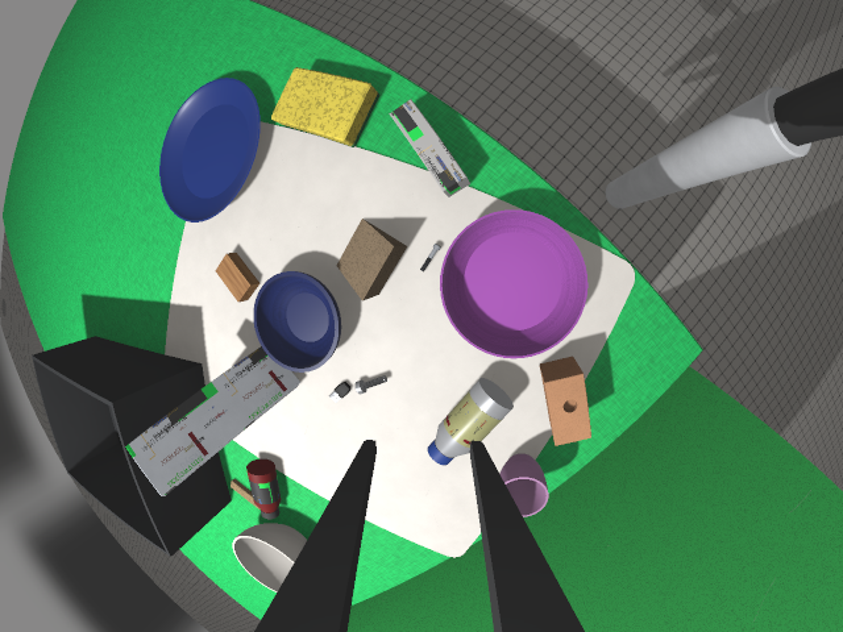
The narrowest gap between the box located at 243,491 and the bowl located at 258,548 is 2.5cm.
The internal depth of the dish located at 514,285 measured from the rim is 3.3cm.
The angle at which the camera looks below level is 73°.
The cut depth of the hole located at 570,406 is 0.8cm.
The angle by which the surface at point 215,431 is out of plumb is 30°.
